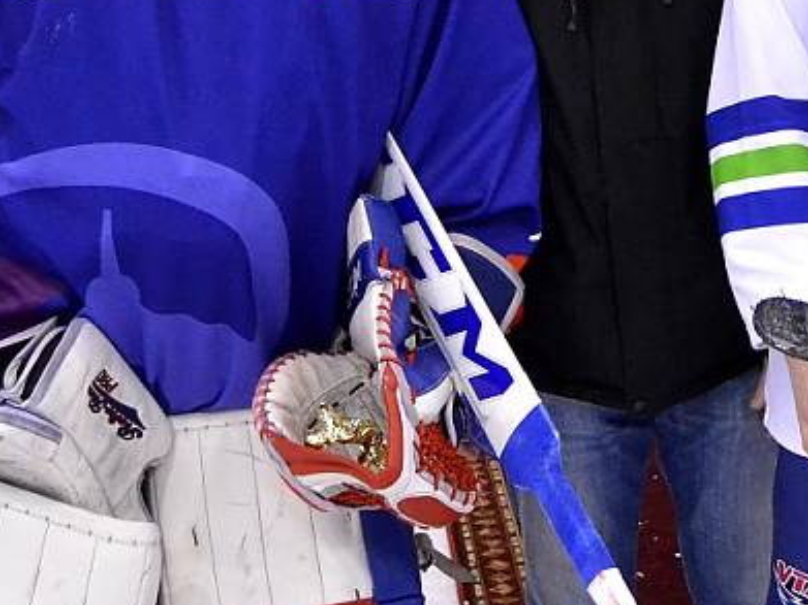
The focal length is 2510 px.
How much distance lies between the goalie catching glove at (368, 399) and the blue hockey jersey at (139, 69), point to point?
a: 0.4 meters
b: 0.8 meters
a

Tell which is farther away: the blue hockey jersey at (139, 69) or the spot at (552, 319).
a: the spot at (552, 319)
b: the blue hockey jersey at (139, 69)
a

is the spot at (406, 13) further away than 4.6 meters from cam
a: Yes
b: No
b

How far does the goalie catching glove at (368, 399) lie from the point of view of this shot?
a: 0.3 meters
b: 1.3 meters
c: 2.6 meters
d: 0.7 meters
c

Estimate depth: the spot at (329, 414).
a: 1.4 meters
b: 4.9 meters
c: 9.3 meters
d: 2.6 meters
d

